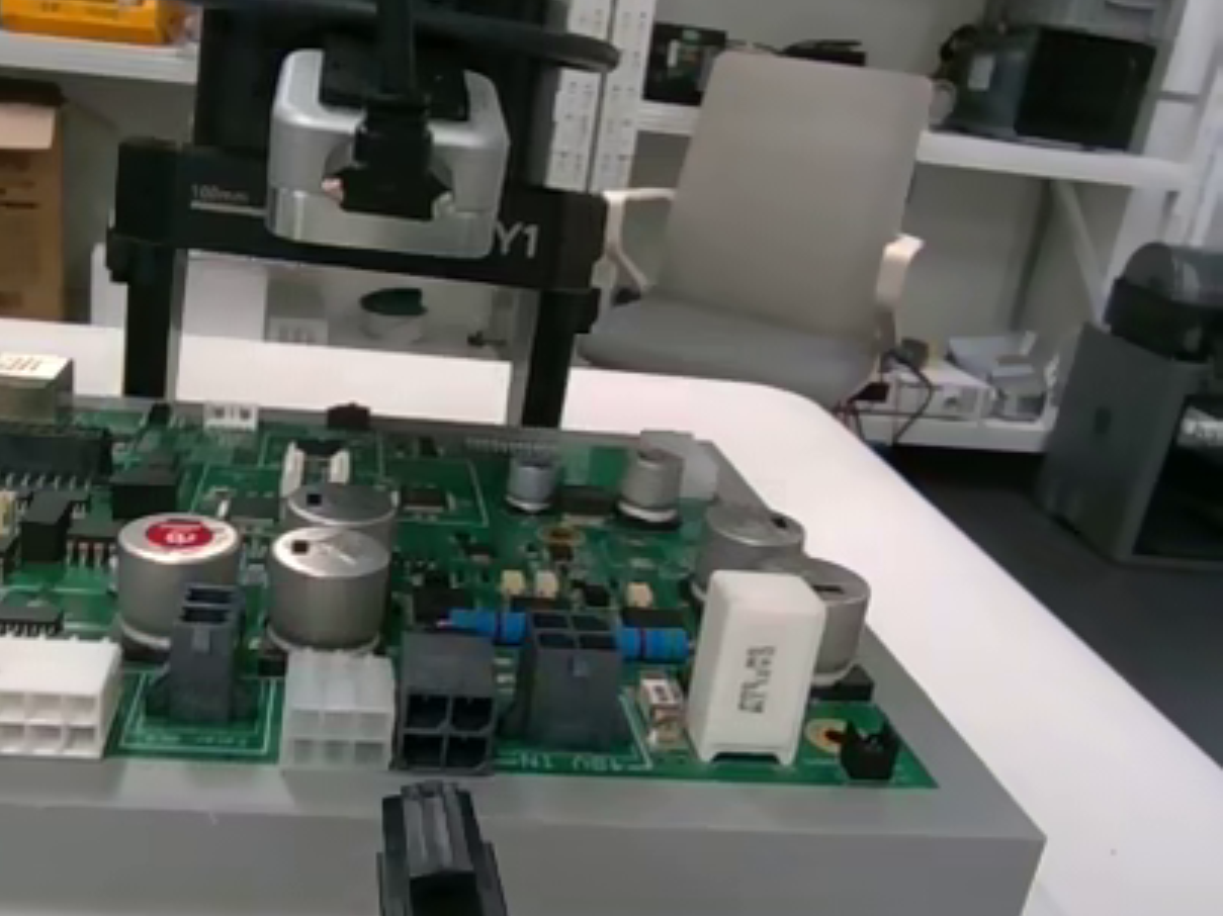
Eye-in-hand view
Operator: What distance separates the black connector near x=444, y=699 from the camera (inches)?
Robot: 6 inches.
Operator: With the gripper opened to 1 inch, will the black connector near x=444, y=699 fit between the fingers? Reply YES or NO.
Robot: YES.
